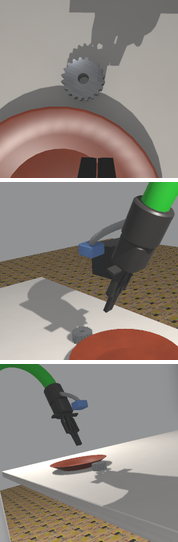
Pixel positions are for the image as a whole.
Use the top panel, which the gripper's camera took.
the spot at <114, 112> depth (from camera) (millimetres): 201
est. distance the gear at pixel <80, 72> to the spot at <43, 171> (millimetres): 116
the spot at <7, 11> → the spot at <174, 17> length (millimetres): 211
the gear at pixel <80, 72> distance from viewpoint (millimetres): 185
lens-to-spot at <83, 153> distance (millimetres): 193
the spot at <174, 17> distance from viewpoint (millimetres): 213
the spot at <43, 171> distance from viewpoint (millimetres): 192
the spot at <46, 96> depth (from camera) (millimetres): 206
